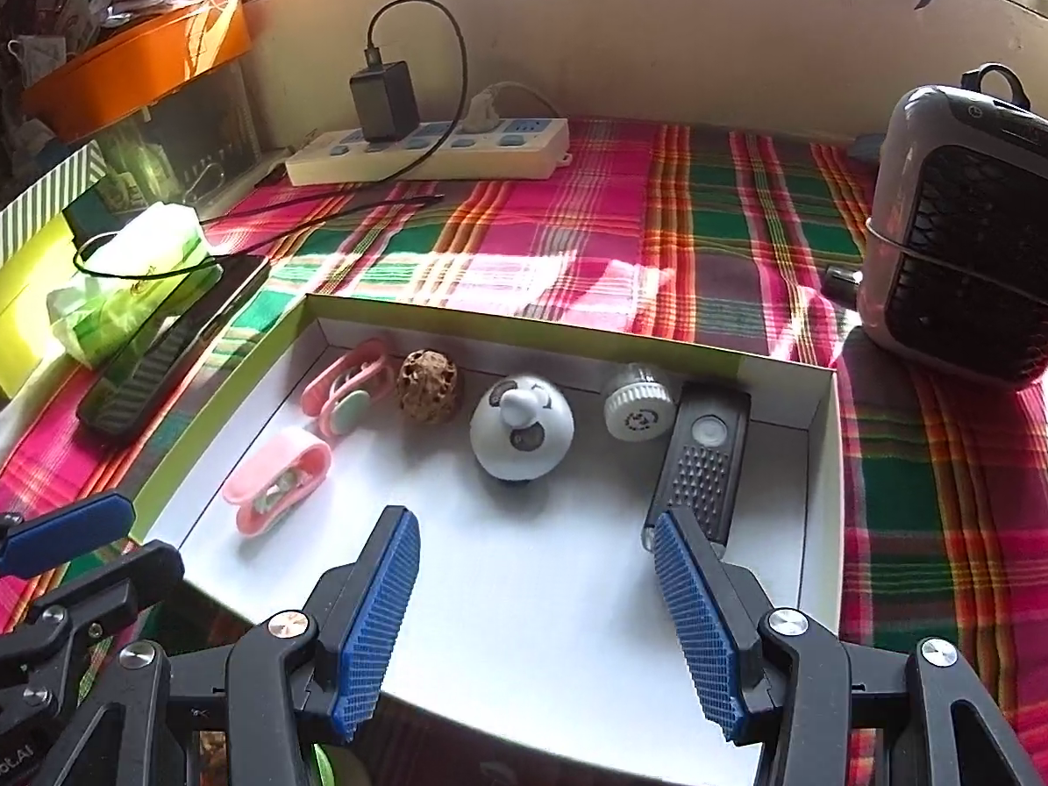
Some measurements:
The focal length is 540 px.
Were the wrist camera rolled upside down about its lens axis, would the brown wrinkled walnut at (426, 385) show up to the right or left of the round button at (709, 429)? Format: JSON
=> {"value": "right"}
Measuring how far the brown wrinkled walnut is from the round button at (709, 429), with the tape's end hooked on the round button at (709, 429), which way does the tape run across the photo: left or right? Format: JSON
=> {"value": "left"}
